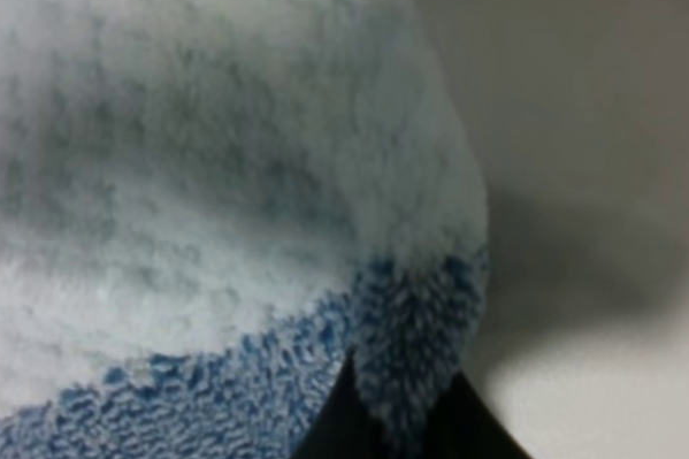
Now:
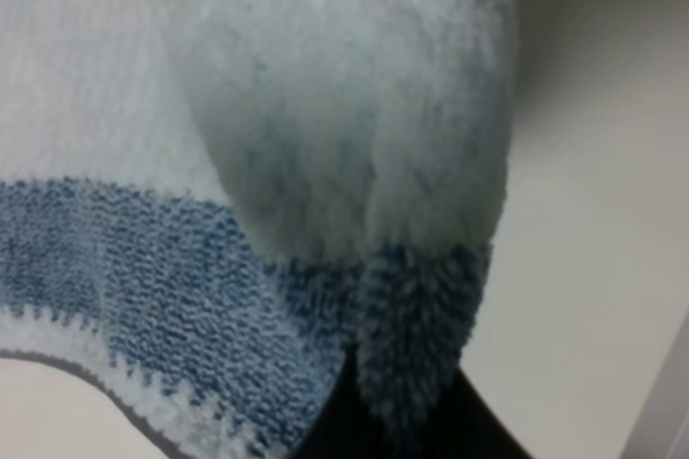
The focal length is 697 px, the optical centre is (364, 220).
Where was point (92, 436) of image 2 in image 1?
out of view
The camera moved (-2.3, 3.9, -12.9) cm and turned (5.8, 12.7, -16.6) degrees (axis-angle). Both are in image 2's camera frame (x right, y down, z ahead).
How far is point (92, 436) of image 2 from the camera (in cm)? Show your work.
In image 1: out of view, so can't triangulate
Estimated depth ≈ 28.1 cm
